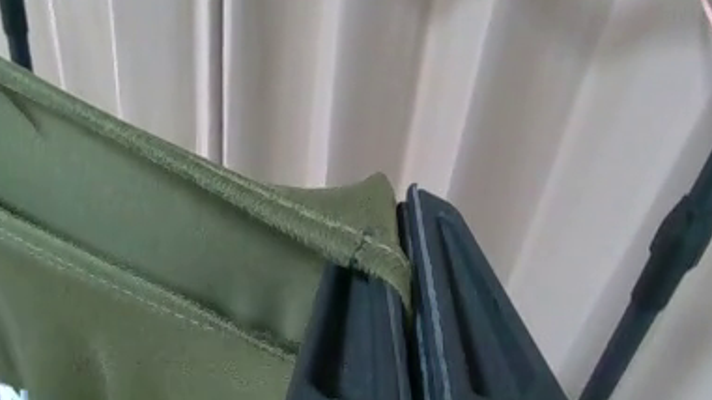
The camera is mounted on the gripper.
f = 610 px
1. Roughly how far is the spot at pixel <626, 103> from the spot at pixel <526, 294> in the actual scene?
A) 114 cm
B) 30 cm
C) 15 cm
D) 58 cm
B
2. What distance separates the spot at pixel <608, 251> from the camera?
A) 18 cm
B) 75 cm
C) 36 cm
B
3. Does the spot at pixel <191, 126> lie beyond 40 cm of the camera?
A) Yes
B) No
A
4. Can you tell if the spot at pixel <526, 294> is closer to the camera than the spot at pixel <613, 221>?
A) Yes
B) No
B
